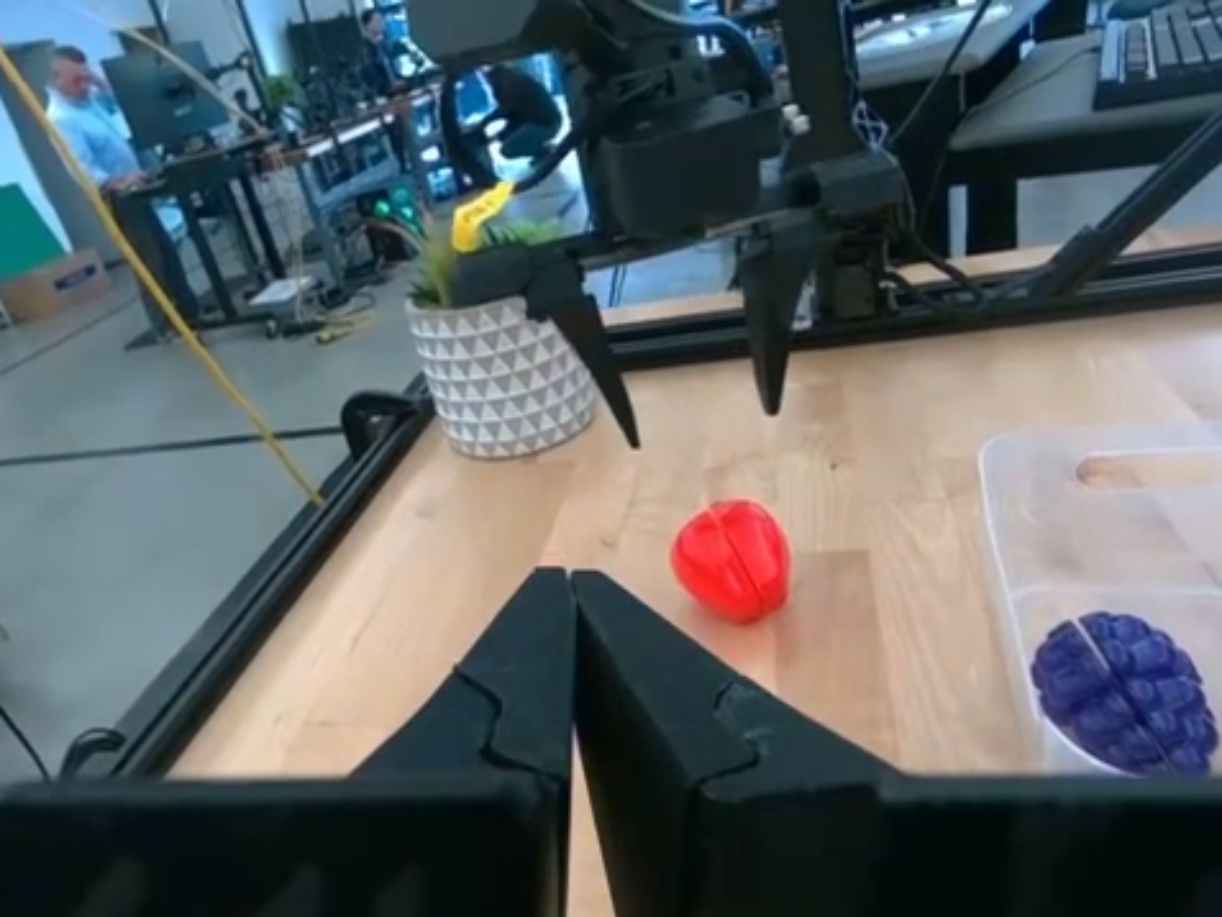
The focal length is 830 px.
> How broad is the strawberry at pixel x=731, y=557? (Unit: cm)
5.5 centimetres
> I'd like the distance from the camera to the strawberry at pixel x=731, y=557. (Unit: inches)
16.0 inches
